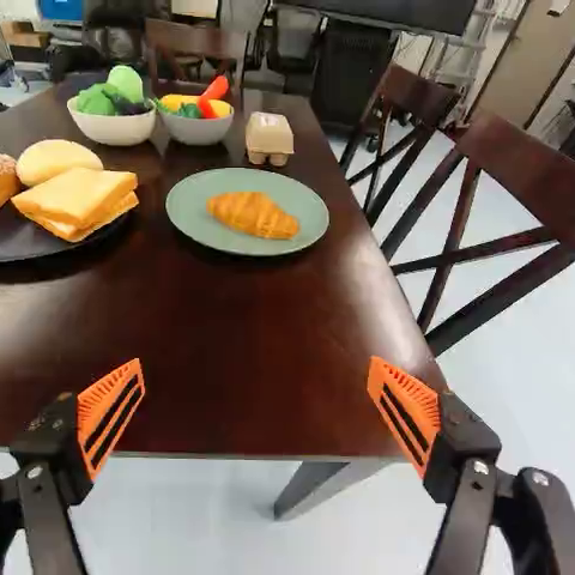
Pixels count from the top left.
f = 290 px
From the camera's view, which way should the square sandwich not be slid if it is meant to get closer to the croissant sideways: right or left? left
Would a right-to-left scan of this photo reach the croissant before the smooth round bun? yes
